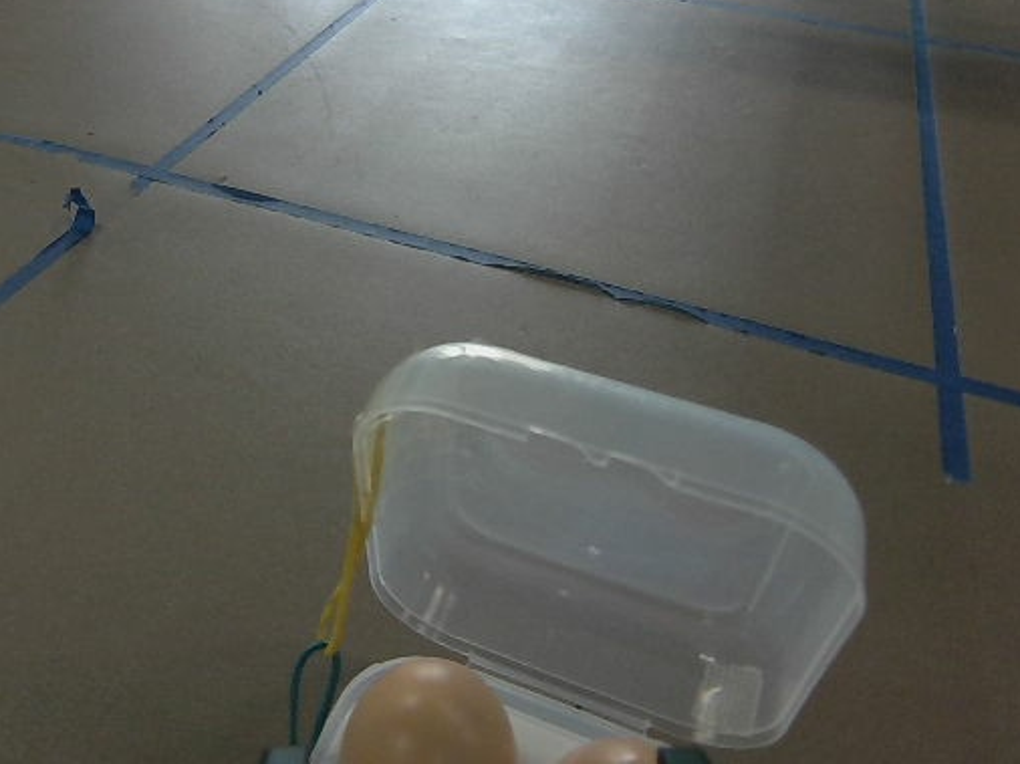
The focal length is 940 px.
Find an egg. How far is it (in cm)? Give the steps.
Position in the image: (428, 712)
Opposite edges: (353, 710), (504, 710)
Size in pixels = 504 - 353 = 151 px
Real size ≈ 3.3 cm
Distance from the camera = focal length × real size / size in pixels = 940 × 3.3 / 151 = 20.5 cm
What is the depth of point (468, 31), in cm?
70.6
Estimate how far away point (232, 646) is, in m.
0.288
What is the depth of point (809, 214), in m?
0.523
